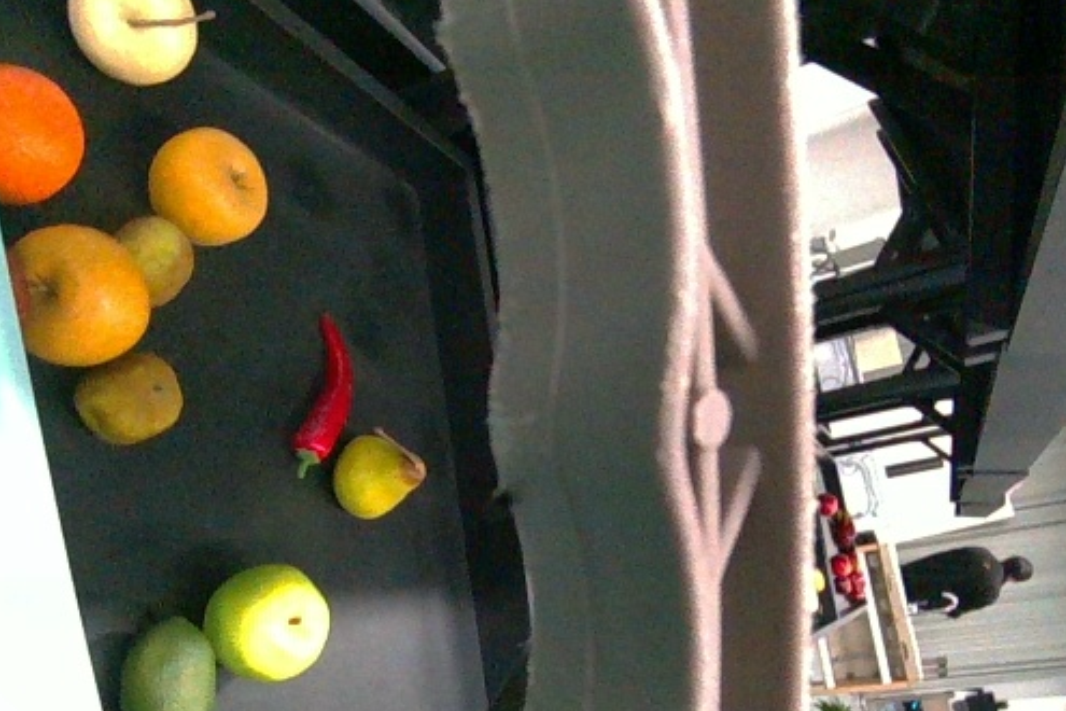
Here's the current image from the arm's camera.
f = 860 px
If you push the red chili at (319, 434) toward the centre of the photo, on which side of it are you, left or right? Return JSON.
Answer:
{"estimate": "left"}
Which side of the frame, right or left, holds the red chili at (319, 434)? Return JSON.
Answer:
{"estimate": "left"}
